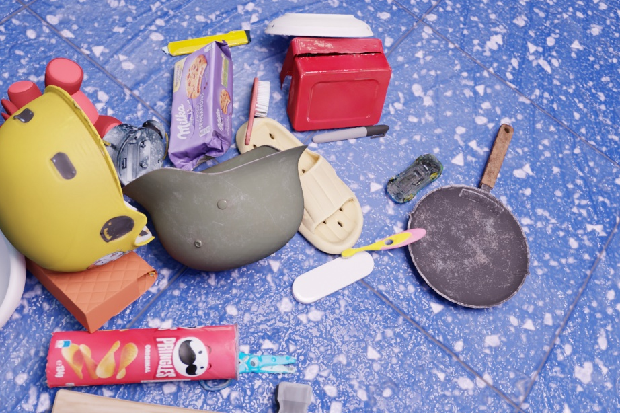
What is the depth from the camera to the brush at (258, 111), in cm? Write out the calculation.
Edges: (257, 77), (247, 145)
Actual size across the line of sight ~ 10.8 cm
Size in pixels = sqrt((257 - 247)**2 + (145 - 77)**2) = 69 px
Focal length ~ 620 px
Distance from the camera = focal length * actual size / size in pixels = 620 * 10.8 / 69 = 97.0 cm
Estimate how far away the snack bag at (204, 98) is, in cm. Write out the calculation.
Edges: (204, 46), (196, 166)
Actual size across the line of sight ~ 18.7 cm
Size in pixels = sqrt((204 - 196)**2 + (166 - 46)**2) = 120 px
Distance from the camera = focal length * actual size / size in pixels = 620 * 18.7 / 120 = 96.6 cm
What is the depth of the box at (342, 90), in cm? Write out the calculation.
Edges: (279, 76), (391, 76)
Actual size across the line of sight ~ 18.2 cm
Size in pixels = 391 - 279 = 112 px
Distance from the camera = focal length * actual size / size in pixels = 620 * 18.2 / 112 = 100.8 cm
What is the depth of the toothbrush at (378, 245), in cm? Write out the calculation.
Edges: (342, 257), (426, 230)
Actual size across the line of sight ~ 13.2 cm
Size in pixels = sqrt((426 - 342)**2 + (257 - 230)**2) = 88 px
Distance from the camera = focal length * actual size / size in pixels = 620 * 13.2 / 88 = 93.0 cm
